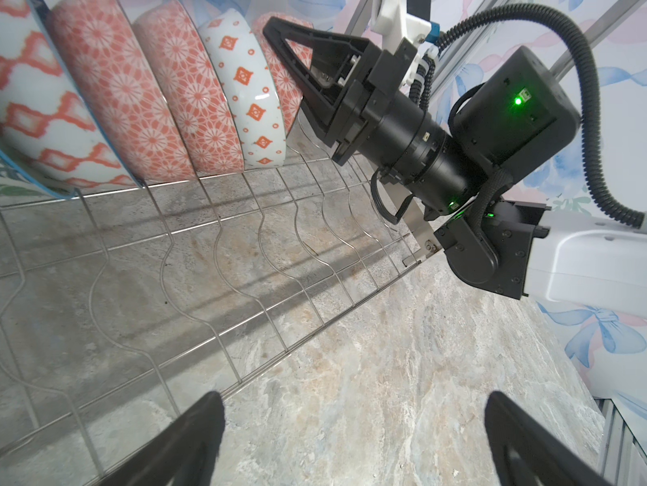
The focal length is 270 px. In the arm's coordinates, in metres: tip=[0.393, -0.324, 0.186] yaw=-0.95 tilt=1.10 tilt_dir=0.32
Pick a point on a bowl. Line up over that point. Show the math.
Bowl: pixel (168, 37)
Going straight down, the gripper lands at: (250, 420)
Offset right in the image ≈ -0.112 m
Offset up in the image ≈ 0.188 m
Image right, in the arm's axes = (cos(yaw), sin(yaw)) = (cos(-0.95), sin(-0.95)) = (0.582, -0.813)
Image up, in the arm's axes = (-sin(yaw), cos(yaw)) = (0.813, 0.582)
Move = offset right · image right + offset up · image up = -0.112 · (0.582, -0.813) + 0.188 · (0.813, 0.582) = (0.088, 0.200) m
Target = tip + move = (0.393, -0.324) + (0.088, 0.200) = (0.481, -0.124) m
Distance to move = √(0.088² + 0.200²) = 0.219 m
Lined up before moving (within 0.02 m)? 0.219 ≥ 0.02, so no
